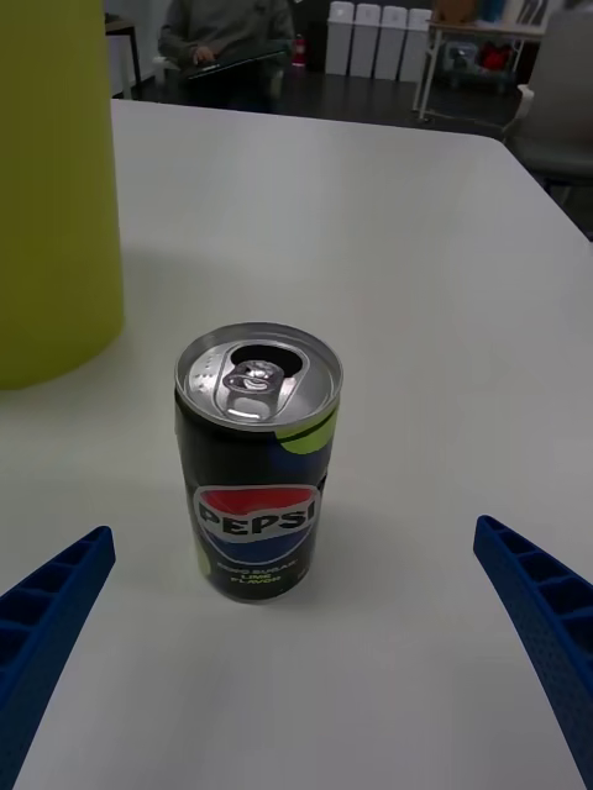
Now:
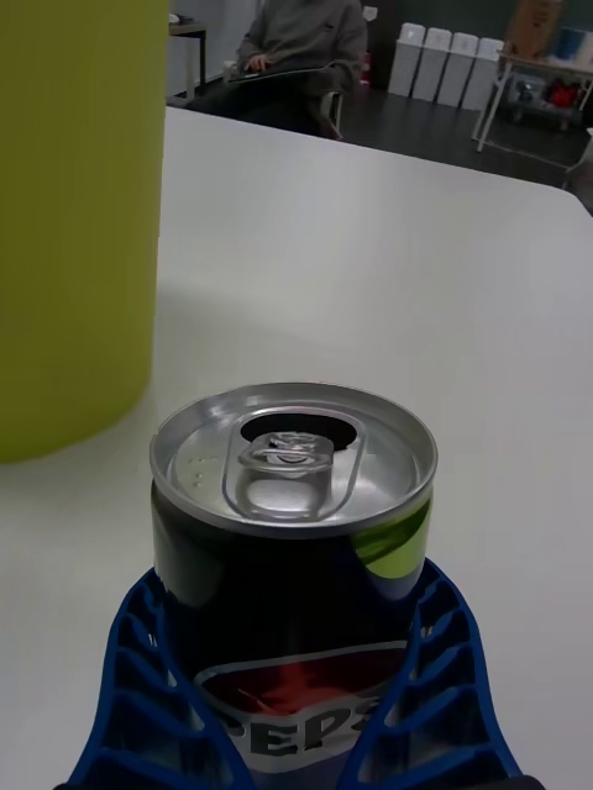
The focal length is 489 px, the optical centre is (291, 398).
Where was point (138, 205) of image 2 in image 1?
[94, 153]
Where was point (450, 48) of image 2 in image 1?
[381, 22]
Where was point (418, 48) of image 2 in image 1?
[349, 25]
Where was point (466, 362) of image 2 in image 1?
[403, 282]
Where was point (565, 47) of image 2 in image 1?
[490, 8]
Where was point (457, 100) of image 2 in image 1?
[394, 73]
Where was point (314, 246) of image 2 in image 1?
[260, 204]
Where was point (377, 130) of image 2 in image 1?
[319, 110]
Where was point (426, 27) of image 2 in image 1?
[355, 4]
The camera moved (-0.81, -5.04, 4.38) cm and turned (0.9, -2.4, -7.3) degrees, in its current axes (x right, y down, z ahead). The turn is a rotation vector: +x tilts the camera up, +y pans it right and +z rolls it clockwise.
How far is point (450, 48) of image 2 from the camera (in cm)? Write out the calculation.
Match in image 1: (381, 22)
Lens distortion: too large to triangulate
Depth by eye ≈ 418.9 cm
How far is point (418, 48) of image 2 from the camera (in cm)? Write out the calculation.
Match in image 1: (349, 25)
Lens distortion: too large to triangulate
Depth by eye ≈ 426.1 cm
